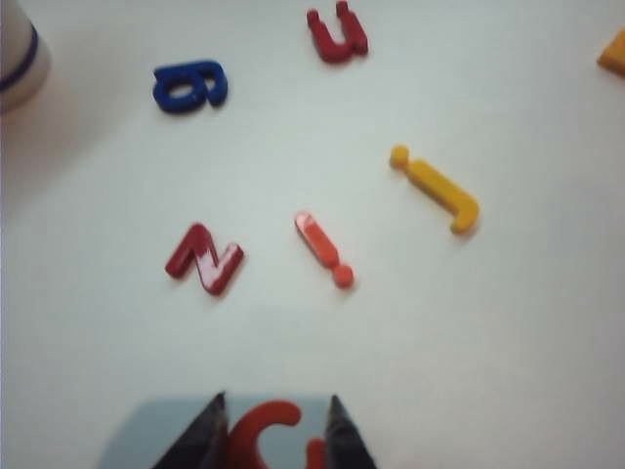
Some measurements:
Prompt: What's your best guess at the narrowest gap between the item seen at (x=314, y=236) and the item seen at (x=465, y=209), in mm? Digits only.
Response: 37

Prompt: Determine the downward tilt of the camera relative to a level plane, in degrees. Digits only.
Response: 67

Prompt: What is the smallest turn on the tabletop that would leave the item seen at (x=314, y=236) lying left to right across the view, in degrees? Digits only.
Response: 57

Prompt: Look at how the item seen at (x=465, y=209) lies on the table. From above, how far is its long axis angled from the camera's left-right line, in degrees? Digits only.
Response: 55

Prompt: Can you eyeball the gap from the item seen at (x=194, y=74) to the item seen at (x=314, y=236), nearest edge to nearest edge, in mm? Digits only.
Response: 66

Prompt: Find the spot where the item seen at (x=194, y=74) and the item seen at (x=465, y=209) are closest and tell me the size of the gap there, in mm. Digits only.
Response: 77

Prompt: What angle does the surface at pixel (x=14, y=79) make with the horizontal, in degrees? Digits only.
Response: 83

